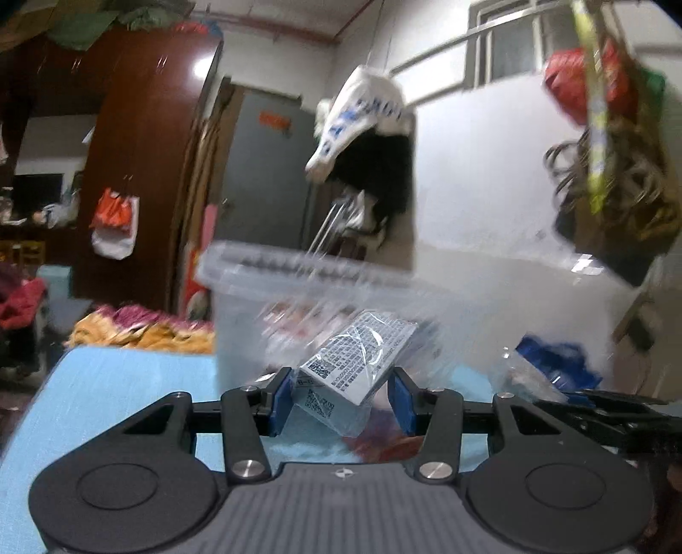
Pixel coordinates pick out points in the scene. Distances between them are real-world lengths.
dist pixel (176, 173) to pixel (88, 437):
224 cm.
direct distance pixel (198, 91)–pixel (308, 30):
136 cm.
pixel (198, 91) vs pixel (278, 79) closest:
Pixel (198, 91).
